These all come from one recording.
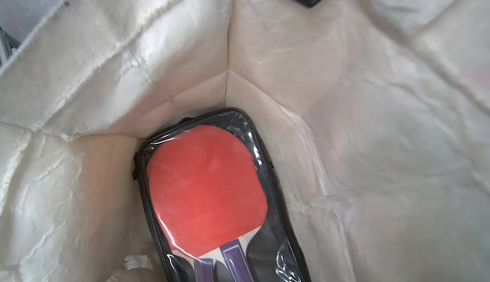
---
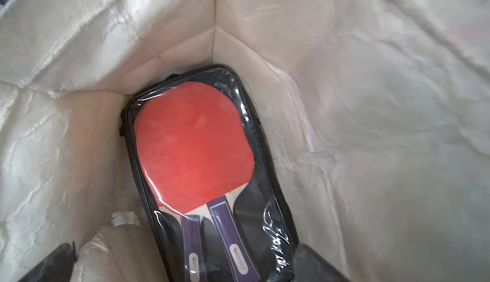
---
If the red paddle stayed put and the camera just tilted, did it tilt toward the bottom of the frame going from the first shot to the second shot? yes
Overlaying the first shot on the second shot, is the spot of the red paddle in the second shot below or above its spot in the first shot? above
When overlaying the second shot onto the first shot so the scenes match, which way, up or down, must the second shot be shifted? down
